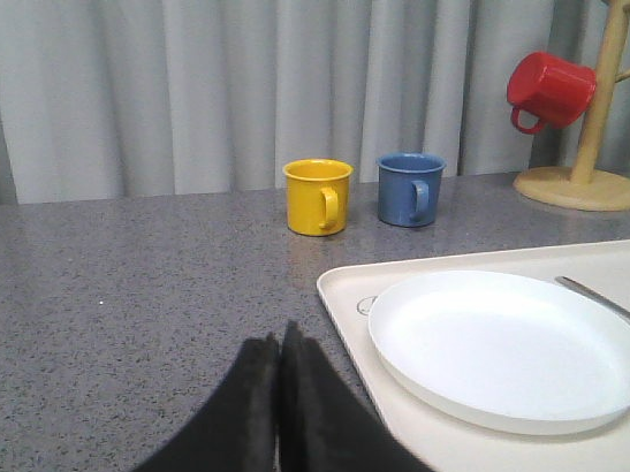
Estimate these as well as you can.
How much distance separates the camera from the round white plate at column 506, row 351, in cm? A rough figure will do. It's about 42 cm away.
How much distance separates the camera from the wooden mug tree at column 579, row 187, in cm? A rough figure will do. It's about 74 cm away.
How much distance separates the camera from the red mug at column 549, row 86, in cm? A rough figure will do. It's about 66 cm away.
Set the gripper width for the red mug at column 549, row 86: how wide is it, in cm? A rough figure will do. Something like 9 cm.
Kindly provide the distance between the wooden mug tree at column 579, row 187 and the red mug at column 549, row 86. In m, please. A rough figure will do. Around 0.15 m.
